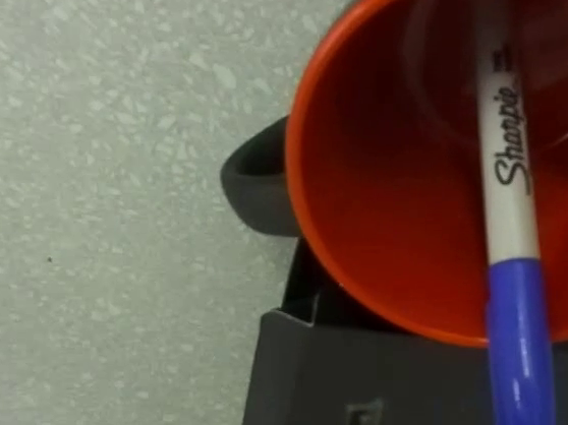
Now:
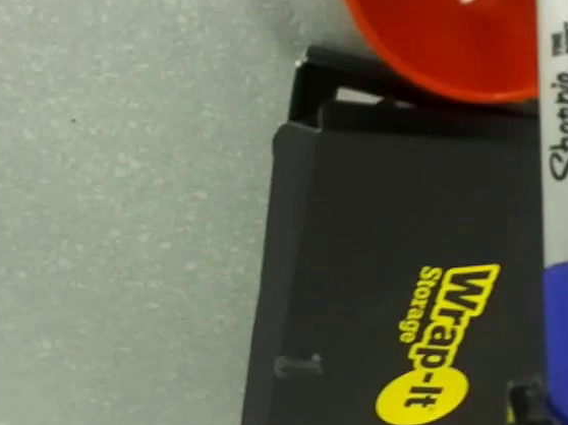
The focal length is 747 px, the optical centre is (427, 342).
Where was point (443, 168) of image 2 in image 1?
[458, 368]
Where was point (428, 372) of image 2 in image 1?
out of view
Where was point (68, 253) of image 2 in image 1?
[34, 391]
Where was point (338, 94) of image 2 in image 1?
hidden
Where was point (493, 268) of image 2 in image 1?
out of view
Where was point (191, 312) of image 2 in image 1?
out of view
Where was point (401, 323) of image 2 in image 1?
out of view
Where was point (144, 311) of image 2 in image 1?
out of view
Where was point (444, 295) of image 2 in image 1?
out of view
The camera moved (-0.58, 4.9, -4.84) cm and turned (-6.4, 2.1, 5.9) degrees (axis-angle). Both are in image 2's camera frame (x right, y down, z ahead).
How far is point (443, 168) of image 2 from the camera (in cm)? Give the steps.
Same point in image 1: (458, 368)
Lens distortion: small
Corrected for the turn = (458, 368) rotated by (6.4, -2.1, -5.9) degrees = (429, 283)
Shift in y = 283 - 168 = 115 px
Pixels from centre = 283 - 342 = -59 px
Depth = (focal length * move down - pixels from centre * move ahead) / shift = (747 * 4.9 - (-59) * (-4.84)) / 115 = (3660.3 - 285.56) / 115 = 3374.74 / 115 = 29.3 cm
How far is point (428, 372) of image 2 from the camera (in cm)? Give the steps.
Same point in image 1: out of view, so can't triangulate
Estimated depth ≈ 37.8 cm
